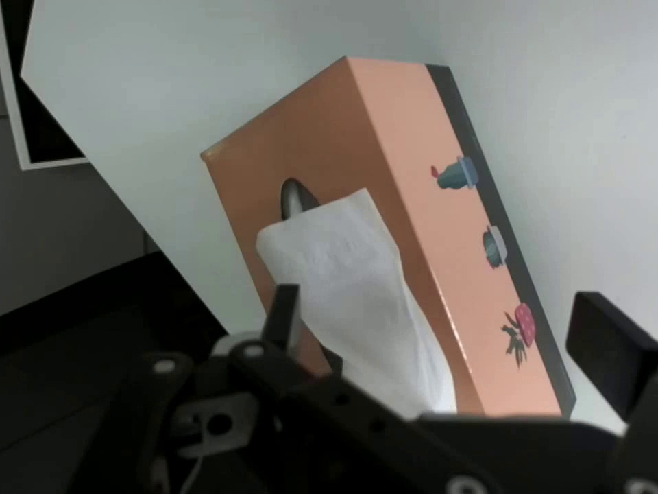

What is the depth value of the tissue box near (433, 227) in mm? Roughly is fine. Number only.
241
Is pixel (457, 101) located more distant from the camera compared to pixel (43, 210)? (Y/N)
N
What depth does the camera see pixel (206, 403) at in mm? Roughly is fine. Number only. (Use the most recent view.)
111
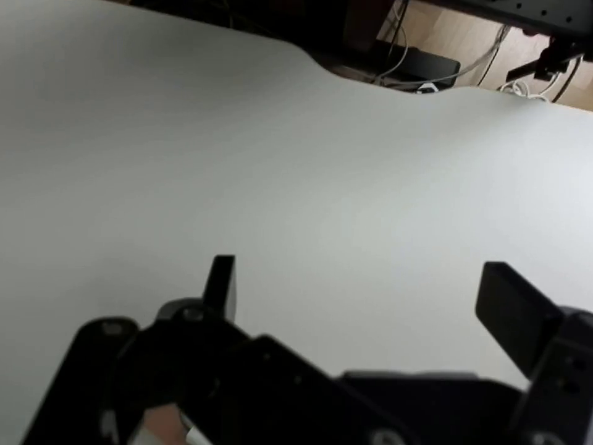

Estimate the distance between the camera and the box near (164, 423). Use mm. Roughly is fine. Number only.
626
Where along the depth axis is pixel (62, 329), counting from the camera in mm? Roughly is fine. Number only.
740
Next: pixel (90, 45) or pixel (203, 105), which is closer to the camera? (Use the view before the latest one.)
pixel (203, 105)
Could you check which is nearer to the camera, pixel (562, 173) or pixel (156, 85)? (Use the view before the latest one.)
pixel (562, 173)
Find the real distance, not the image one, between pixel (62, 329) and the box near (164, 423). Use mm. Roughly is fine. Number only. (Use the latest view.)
257
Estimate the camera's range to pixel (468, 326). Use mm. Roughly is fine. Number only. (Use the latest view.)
707
